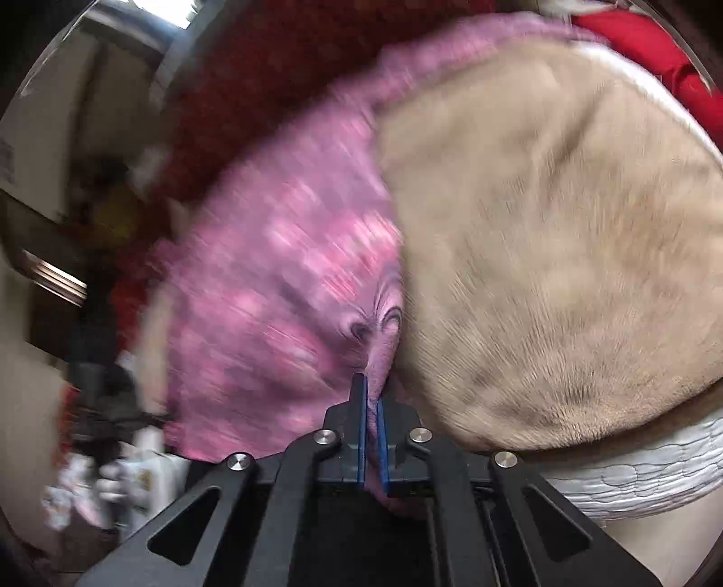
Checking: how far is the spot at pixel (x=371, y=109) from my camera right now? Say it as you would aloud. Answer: twenty-four centimetres
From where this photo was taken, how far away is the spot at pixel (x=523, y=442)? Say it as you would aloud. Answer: ten centimetres
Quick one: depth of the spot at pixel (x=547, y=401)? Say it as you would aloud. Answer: nine centimetres
